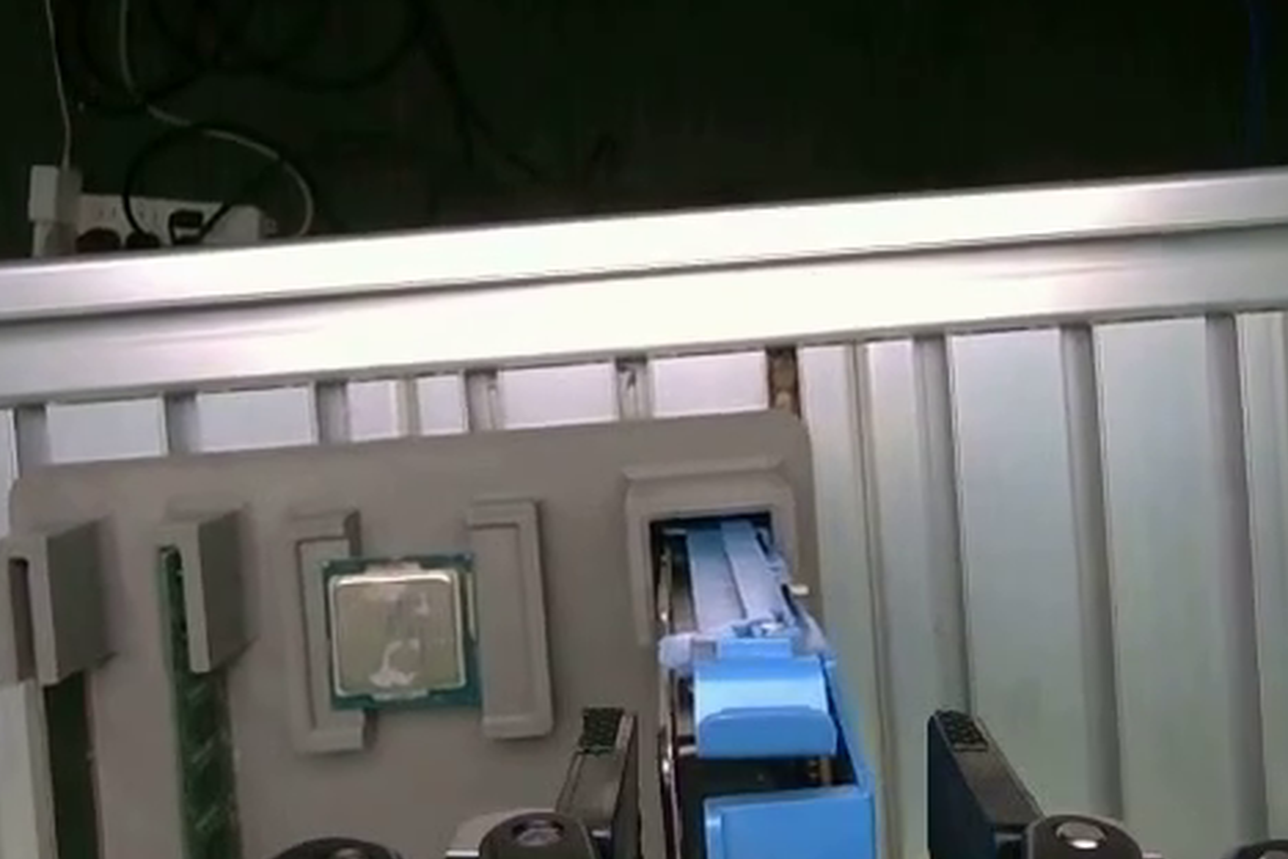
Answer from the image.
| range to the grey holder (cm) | 28.1 |
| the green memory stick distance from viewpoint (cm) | 25.8 |
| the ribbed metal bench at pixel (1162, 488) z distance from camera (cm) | 29.3 |
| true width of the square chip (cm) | 3.6 |
